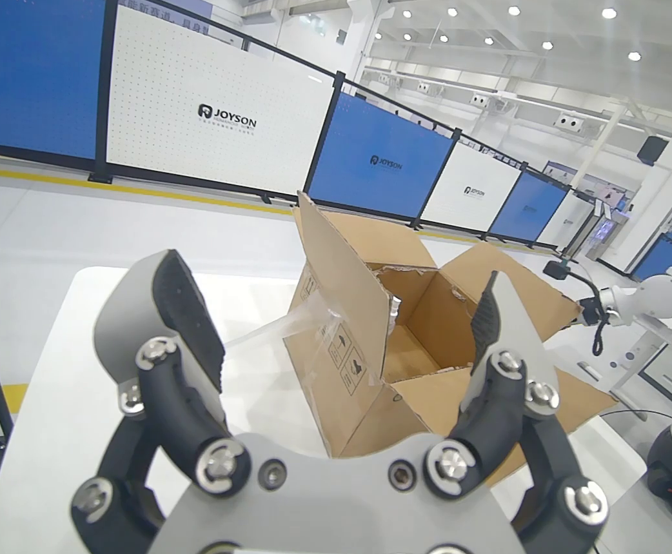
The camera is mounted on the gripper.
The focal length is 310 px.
Of the spot at (66, 247) and the spot at (452, 111), the more remote from the camera is the spot at (452, 111).
The spot at (501, 171) sits 3.6 meters from the camera.
The spot at (452, 111) and the spot at (7, 176) sit about 7.3 meters from each other.
The actual distance between the spot at (501, 171) and the spot at (66, 247) is close to 4.1 meters.
